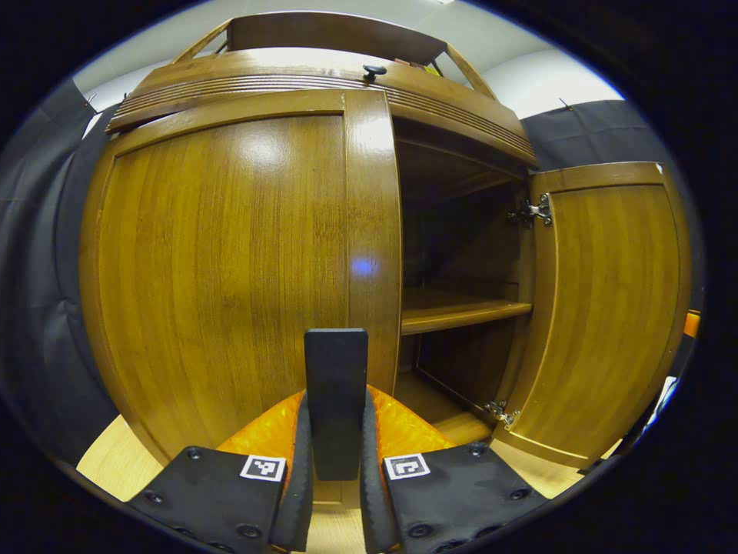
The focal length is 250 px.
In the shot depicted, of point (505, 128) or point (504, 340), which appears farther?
point (504, 340)

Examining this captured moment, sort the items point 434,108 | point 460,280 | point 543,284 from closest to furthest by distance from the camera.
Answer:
point 434,108
point 543,284
point 460,280

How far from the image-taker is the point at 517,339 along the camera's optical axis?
1.143 feet

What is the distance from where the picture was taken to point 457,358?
0.492m

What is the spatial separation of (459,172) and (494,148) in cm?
8.8

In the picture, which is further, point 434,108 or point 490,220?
point 490,220

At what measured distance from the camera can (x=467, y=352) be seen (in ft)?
1.523

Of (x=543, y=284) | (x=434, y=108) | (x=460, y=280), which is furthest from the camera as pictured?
(x=460, y=280)

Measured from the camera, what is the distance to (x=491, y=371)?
39.5 centimetres

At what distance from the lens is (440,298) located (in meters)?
0.394

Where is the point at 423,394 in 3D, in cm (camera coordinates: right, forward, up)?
(14.1, 51.7, -31.3)

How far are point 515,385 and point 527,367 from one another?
0.045 m

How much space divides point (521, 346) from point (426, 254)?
0.341 meters

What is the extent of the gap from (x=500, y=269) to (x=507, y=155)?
0.703ft

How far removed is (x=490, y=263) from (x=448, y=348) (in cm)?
24.3

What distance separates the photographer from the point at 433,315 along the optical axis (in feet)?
0.873

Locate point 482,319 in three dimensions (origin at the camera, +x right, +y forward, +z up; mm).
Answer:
(134, 263, -55)

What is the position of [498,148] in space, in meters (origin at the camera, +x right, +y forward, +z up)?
(0.182, 0.255, 0.191)

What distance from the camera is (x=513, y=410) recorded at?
0.317 m

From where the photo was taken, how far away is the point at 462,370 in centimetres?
47.3

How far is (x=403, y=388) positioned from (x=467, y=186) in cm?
52.7

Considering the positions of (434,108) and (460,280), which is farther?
(460,280)

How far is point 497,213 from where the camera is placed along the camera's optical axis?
15.22 inches
